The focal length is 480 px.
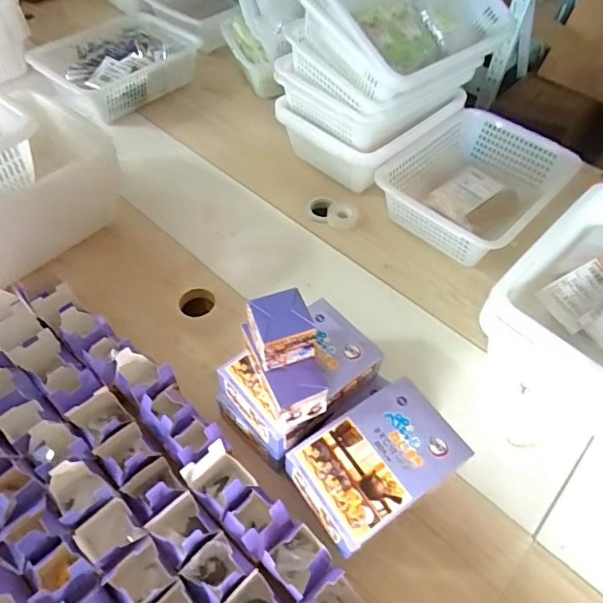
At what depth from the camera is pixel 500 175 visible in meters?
1.012

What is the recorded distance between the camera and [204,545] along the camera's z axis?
51.4cm

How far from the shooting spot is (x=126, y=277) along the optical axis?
0.889 meters

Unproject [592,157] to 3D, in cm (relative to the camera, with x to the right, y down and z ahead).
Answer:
(101.3, -50.2, 166.4)

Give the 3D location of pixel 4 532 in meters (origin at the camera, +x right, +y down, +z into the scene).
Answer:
(-0.328, 0.255, 0.527)

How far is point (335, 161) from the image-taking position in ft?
3.195

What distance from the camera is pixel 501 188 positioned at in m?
0.990

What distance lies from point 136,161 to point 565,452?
0.937 meters

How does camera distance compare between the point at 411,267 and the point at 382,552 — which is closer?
the point at 382,552

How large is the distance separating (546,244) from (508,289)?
0.411 feet

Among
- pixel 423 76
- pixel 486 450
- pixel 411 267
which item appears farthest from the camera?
pixel 411 267

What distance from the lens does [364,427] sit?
0.557 m

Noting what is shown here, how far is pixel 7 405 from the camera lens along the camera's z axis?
0.614 metres

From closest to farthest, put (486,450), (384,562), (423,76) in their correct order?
1. (384,562)
2. (486,450)
3. (423,76)

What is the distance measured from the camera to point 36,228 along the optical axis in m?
0.762

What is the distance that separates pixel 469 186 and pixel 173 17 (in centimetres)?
85.5

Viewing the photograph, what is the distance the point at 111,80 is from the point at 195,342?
27.48 inches

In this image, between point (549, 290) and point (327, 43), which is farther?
point (327, 43)

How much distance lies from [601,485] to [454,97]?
776mm

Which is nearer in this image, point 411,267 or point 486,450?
point 486,450

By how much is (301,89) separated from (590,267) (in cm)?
59.6

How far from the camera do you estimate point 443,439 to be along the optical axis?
552mm

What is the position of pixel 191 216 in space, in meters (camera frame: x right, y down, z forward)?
(-0.235, -0.181, 1.016)
